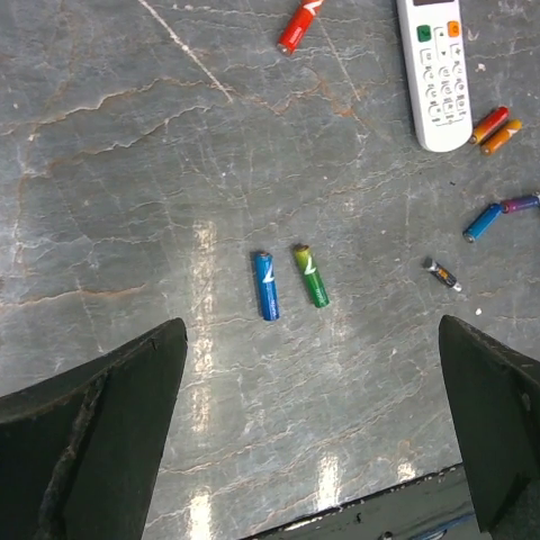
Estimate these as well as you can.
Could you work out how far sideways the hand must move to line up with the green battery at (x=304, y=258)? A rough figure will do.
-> left by 5mm
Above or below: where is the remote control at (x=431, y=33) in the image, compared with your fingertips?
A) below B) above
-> B
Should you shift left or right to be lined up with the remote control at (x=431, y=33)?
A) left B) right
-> B
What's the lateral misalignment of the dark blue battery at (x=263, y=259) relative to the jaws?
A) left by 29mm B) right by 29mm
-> A
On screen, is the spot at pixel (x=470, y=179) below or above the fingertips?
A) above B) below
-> A
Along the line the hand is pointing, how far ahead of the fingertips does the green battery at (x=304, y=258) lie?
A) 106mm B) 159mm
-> A
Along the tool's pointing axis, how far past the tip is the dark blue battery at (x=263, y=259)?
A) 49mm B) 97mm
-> B
